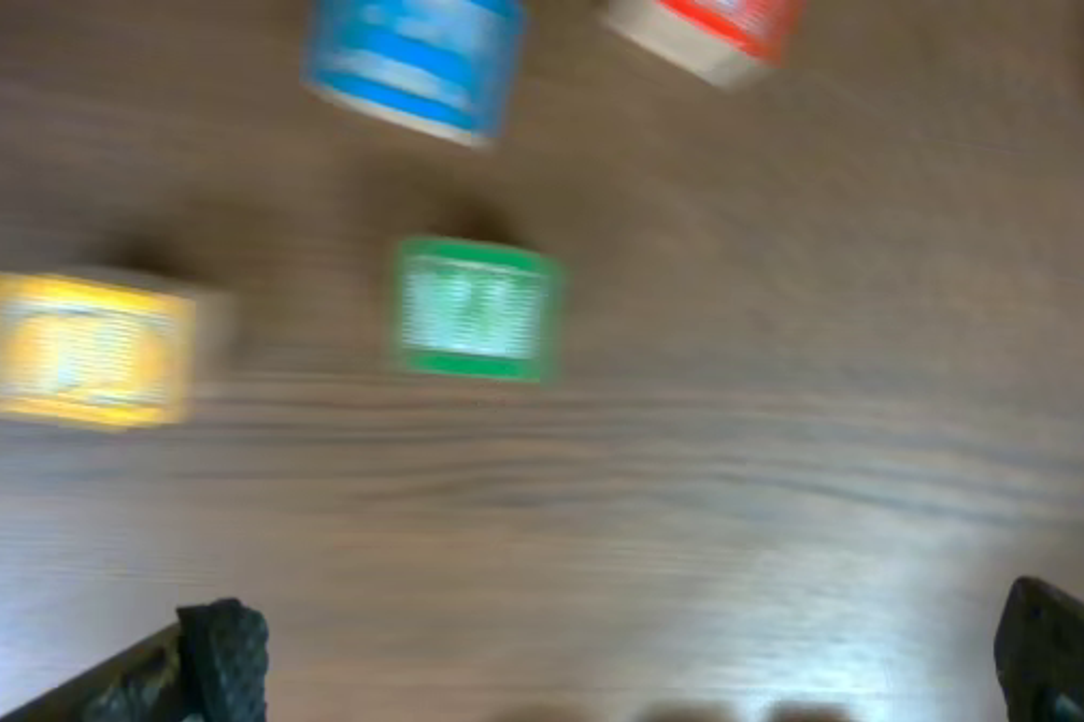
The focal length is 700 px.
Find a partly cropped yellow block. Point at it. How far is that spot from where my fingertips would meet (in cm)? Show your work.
Where the fingertips would meet: at (603, 634), depth: about 9.5 cm
Partly cropped yellow block: at (84, 353), depth: about 15.1 cm
Ahead = object depth - fingertip depth = 15.1 - 9.5 = 5.6 cm
Right of the fingertips: about -11.4 cm
Down from the fingertips: about -4.1 cm
Distance = sqrt(ahead^2 + right^2 + down^2) = sqrt(5.6^2 + (-11.4)^2 + (-4.1)^2) = 13.3 cm
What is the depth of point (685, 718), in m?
0.233
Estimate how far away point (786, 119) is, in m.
0.196
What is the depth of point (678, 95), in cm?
19.0
